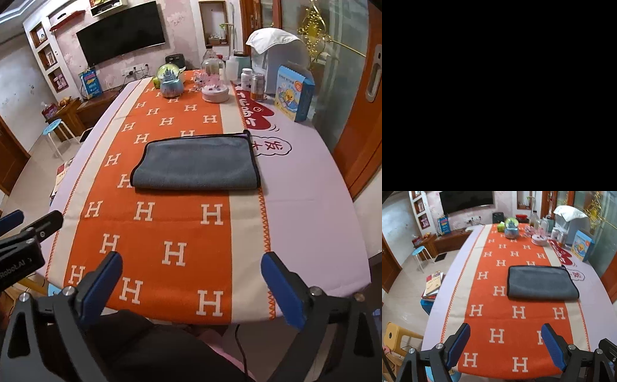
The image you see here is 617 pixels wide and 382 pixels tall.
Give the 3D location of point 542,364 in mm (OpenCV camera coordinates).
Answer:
(125, 227, 232)

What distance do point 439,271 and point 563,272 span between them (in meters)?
0.928

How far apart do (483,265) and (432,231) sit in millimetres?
2551

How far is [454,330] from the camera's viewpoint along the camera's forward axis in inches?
12.85

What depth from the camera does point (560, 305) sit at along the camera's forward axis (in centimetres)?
35.5

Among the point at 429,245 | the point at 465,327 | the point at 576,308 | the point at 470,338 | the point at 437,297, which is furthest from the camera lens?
the point at 429,245

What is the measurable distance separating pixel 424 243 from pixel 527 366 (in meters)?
2.673

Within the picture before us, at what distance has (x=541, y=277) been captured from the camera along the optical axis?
0.437m

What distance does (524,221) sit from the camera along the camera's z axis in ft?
5.439

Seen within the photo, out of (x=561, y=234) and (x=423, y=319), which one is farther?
(x=423, y=319)

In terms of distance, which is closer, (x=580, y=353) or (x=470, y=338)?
(x=580, y=353)

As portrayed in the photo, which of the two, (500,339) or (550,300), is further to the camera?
(550,300)

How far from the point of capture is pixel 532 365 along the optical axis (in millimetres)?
235

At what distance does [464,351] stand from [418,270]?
2528 mm

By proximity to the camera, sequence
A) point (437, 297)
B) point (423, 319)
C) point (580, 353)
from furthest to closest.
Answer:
point (423, 319), point (437, 297), point (580, 353)

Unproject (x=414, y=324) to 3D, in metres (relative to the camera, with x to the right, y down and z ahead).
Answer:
(-1.246, 0.512, 1.122)

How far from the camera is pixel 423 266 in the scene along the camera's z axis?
2.019 m

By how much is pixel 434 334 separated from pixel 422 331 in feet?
3.798

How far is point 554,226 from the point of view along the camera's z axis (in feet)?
2.524

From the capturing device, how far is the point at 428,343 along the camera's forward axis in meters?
0.292

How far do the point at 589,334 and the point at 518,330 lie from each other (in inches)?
11.06

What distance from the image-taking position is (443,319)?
0.356 m

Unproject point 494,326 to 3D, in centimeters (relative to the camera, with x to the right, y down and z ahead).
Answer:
(-1.7, 13.0, 32.8)
